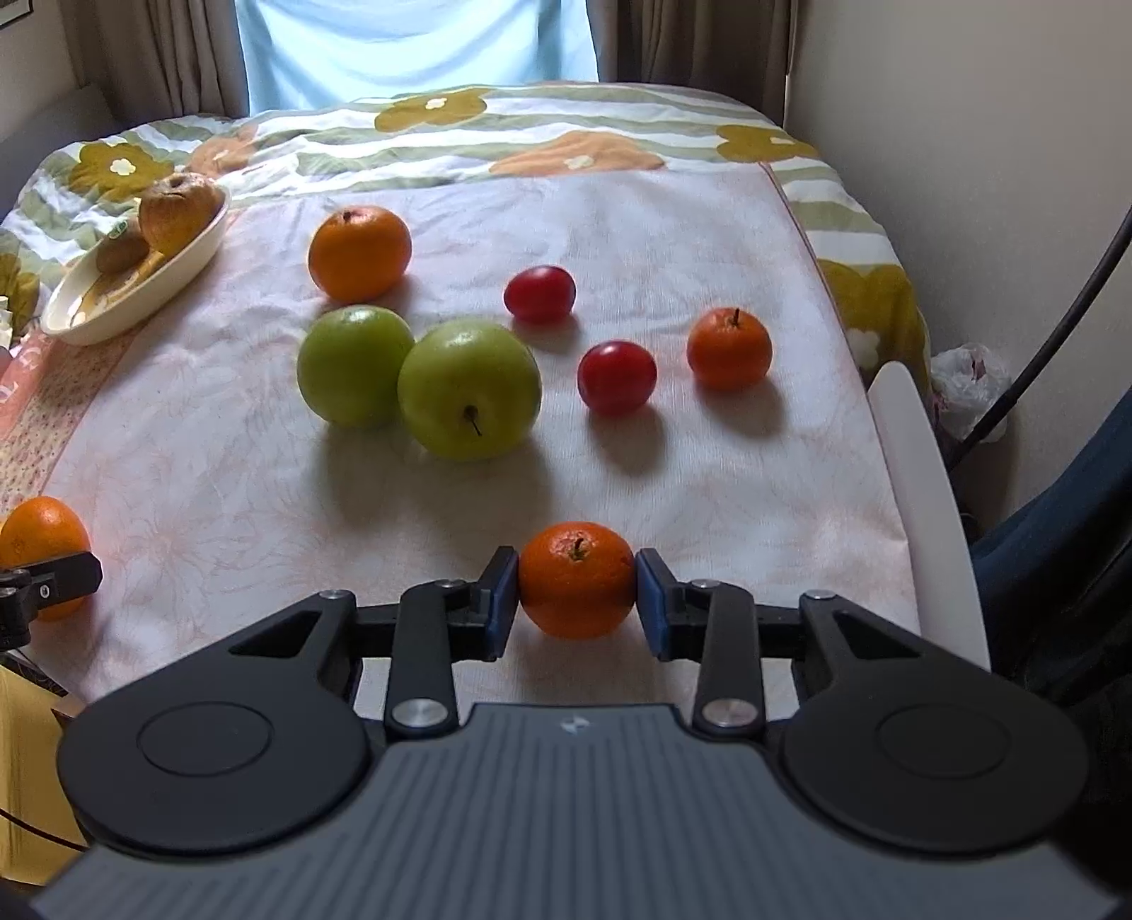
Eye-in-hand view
> Plotting raw top-origin pixel (x, y) centers on a standard y-up chart, which point sits nearer the chart's top, the red fruit at (615, 371) or the orange at (575, 570)?
the orange
> If the gripper always grabs whichever remaining object is closest to the camera, would it grab the orange at (575, 570) earlier than the red fruit at (615, 371)?
yes
> Sorting items by how far they are from the camera, farthest first, does the orange at (575, 570) come after the red fruit at (615, 371)?
yes
